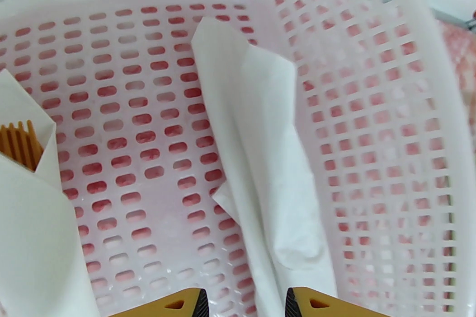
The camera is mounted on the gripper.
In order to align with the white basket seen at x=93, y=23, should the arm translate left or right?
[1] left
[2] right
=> 1
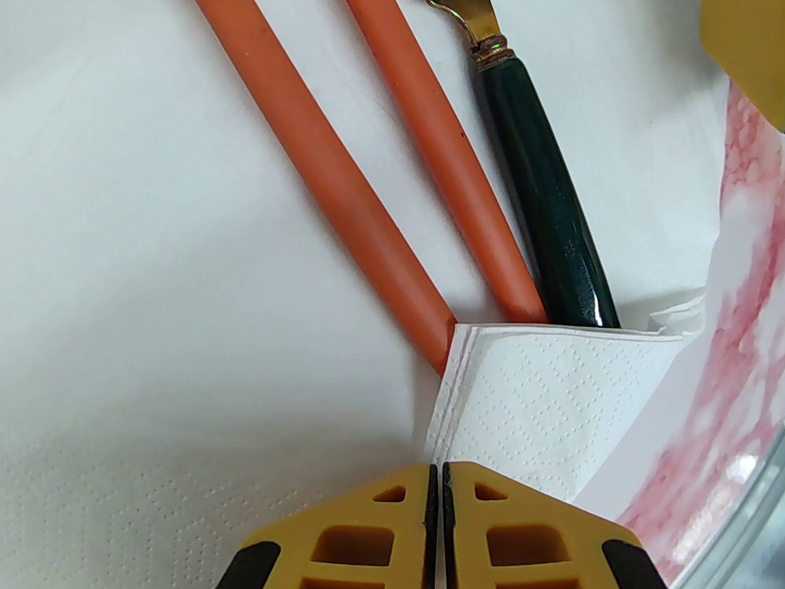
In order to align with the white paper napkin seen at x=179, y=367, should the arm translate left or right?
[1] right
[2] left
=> 2
